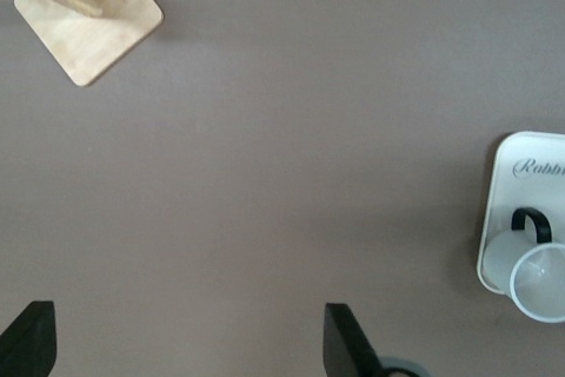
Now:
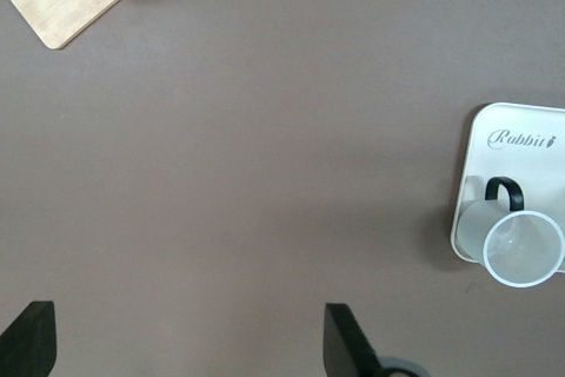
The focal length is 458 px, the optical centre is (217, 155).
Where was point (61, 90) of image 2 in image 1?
[89, 124]
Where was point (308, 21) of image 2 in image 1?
[327, 55]
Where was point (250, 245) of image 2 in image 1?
[272, 274]
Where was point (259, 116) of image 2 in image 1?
[280, 147]
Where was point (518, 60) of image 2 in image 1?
[542, 89]
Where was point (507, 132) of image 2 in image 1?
[533, 161]
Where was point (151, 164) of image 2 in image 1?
[175, 195]
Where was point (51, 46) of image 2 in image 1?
[79, 83]
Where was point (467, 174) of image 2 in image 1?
[492, 204]
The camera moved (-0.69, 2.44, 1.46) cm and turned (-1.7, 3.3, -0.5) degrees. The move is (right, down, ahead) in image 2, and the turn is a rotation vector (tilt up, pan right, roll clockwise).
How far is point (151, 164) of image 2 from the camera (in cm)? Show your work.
In image 1: (175, 195)
Lens distortion: small
With the camera's turn undone = (175, 195) rotated by (1.7, -3.3, 0.5) degrees = (148, 181)
Shift in y = 181 - 164 = 17 px
Pixels from centre = 181 - 155 = 26 px
Depth = (focal length * move down - pixels from centre * move ahead) / shift = (458 * 2.44 - 26 * 1.46) / 17 = (1117.52 - 37.96) / 17 = 1079.56 / 17 = 63.5 cm
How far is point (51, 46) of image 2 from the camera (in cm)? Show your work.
In image 1: (79, 83)
Lens distortion: small
With the camera's turn undone = (79, 83) rotated by (1.7, -3.3, 0.5) degrees = (50, 66)
Shift in y = 66 - 46 = 20 px
Pixels from centre = 66 - 155 = -89 px
Depth = (focal length * move down - pixels from centre * move ahead) / shift = (458 * 2.44 - (-89) * 1.46) / 20 = (1117.52 - (-129.94)) / 20 = 1247.46 / 20 = 62.4 cm
